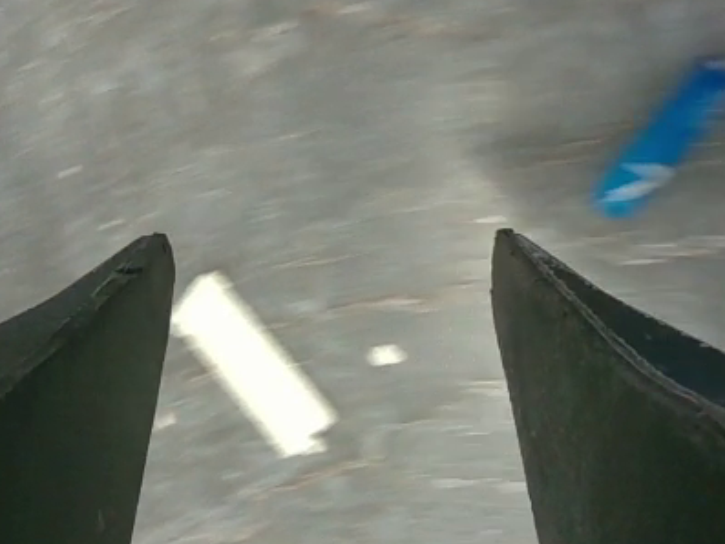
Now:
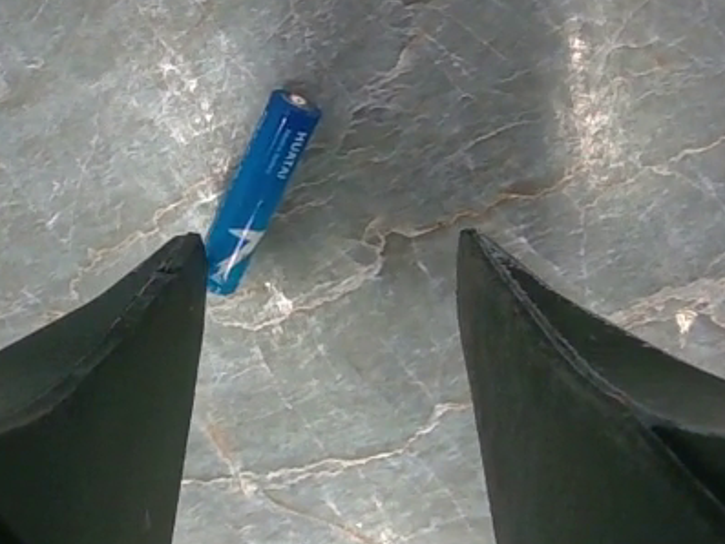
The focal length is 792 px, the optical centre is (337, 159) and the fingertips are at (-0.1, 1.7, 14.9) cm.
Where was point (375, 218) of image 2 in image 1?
out of view
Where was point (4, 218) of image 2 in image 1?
[441, 128]
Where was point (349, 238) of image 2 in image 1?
out of view
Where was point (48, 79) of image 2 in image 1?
[512, 22]
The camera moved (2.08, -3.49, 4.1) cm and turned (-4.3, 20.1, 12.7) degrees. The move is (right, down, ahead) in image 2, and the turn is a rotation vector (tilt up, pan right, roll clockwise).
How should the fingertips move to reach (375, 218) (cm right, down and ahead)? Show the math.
Match in image 1: out of view, so can't triangulate
Depth ≈ 16.0 cm
Right of the camera = (x − centre x) × depth ÷ focal length = (375 − 337) × 16.0 ÷ 792 = 0.8 cm
Down from the camera = (y − centre y) × depth ÷ focal length = (218 − 159) × 16.0 ÷ 792 = 1.2 cm
From the fingertips = (right, down, depth) − fingertips = (0.8, 1.2, 16.0) − (-0.1, 1.7, 14.9) = (0.9, -0.5, 1.1) cm
If I closed now, would that point be between the fingertips? maybe
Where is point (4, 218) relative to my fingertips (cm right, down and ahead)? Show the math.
Match in image 1: (441, 128)
Lens distortion: small
Without the rotation = (441, 128) rotated by (4.3, -20.1, -12.7) degrees = (145, 76)
Parallax in y = 76 − 218 = -142 px
Pixels from centre = 76 − 159 = -83 px
Depth = (focal length × move down − pixels from centre × move ahead) ÷ parallax = (792 × (-3.49) − (-83) × 4.1) ÷ (-142) = (-2764.08 − (-340.3)) ÷ (-142) = -2423.78 ÷ (-142) = 17.1 cm
Right of the camera = (x − centre x) × depth ÷ focal length = (4 − 337) × 17.1 ÷ 792 = -7.2 cm
Down from the camera = (y − centre y) × depth ÷ focal length = (218 − 159) × 17.1 ÷ 792 = 1.3 cm
From the fingertips = (right, down, depth) − fingertips = (-7.2, 1.3, 17.1) − (-0.1, 1.7, 14.9) = (-7.1, -0.4, 2.2) cm
If I closed now, would that point be between the fingertips? no
